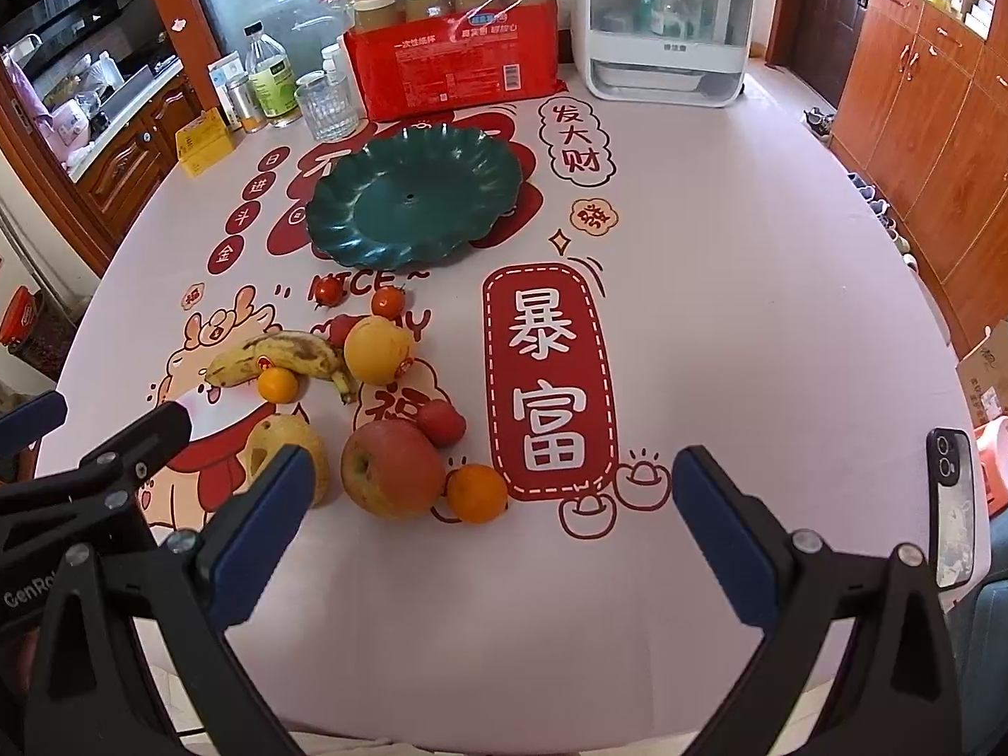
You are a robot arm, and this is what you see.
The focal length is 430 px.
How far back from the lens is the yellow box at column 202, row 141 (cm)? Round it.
~57 centimetres
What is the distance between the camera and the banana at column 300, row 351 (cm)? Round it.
~33 centimetres
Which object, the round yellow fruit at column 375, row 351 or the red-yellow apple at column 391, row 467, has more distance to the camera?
The round yellow fruit
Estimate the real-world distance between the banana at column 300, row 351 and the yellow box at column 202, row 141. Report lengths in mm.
~536 millimetres
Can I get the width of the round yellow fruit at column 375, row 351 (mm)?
~47 millimetres
